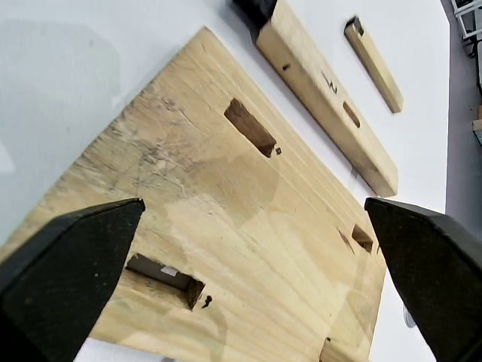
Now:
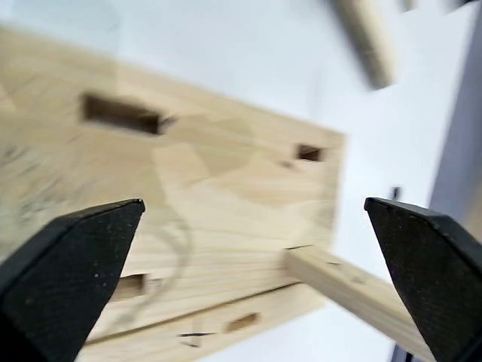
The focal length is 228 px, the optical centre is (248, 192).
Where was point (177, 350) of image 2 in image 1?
out of view
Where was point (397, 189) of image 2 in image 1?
hidden
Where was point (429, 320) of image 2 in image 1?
on the gripper
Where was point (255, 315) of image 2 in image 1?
out of view
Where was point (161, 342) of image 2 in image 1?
out of view
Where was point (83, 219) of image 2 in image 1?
on the gripper
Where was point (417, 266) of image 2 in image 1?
on the gripper
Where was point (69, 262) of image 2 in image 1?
on the gripper
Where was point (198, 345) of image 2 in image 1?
out of view
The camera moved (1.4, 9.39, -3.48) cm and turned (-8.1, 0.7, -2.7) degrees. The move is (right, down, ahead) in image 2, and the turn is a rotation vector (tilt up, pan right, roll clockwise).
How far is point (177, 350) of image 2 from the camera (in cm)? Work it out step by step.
Match in image 1: out of view, so can't triangulate
Depth ≈ 14.6 cm
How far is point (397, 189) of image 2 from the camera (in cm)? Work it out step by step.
Match in image 1: hidden, so can't triangulate
Depth ≈ 36.9 cm
